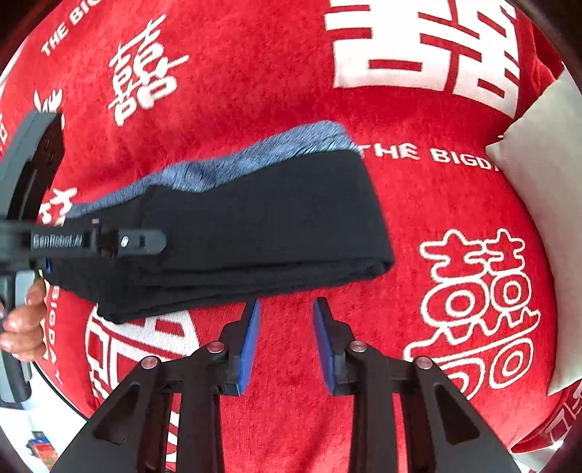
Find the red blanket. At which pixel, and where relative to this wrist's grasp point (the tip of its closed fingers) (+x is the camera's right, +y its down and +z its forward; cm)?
(255, 73), offset (-3.8, -24.6, 7.7)

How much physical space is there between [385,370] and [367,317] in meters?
0.108

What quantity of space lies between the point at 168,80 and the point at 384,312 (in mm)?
364

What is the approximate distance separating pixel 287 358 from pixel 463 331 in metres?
0.155

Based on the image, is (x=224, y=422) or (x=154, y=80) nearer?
(x=224, y=422)

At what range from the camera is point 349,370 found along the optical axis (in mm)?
68

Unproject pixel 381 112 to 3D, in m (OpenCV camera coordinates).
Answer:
(0.128, -0.183, 0.242)

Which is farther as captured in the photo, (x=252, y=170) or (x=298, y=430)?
(x=252, y=170)

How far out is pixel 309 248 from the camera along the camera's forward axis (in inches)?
6.15

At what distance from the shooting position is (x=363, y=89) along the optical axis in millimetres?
218

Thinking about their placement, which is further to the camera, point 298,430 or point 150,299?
point 150,299

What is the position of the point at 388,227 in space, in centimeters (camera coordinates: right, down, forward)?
(9.7, -1.9, 19.4)

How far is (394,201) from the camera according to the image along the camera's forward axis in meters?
0.205

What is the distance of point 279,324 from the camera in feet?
0.573

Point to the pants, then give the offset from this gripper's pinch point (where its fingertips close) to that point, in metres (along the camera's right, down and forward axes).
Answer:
[255, 226], offset (-0.025, -0.053, 0.042)

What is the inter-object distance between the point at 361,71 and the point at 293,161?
0.532 feet

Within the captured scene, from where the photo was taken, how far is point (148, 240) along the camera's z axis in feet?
0.498

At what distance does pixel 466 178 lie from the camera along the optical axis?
0.665 feet

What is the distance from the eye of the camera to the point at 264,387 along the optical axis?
15.3 cm
